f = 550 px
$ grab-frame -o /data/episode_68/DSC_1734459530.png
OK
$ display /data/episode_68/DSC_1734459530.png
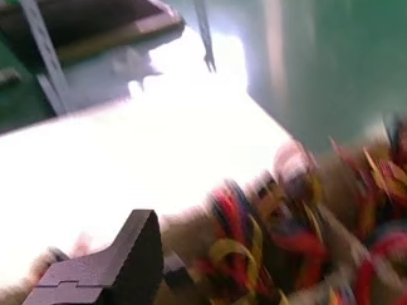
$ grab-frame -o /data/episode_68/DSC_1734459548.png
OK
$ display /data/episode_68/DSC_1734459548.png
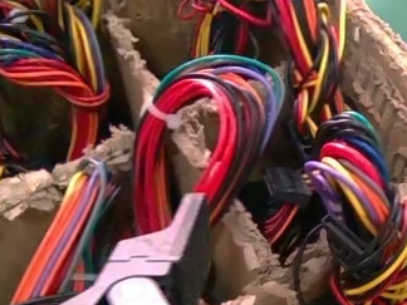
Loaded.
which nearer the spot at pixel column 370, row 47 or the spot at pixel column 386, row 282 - the spot at pixel column 386, row 282
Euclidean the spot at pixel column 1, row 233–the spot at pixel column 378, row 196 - 0.5 ft
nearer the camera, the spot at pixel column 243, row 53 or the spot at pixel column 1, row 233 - the spot at pixel column 1, row 233
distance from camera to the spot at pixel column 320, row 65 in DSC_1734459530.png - 7.5 ft
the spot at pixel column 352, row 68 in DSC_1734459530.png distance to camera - 7.2 ft
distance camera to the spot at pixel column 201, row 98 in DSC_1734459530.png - 3.3 ft
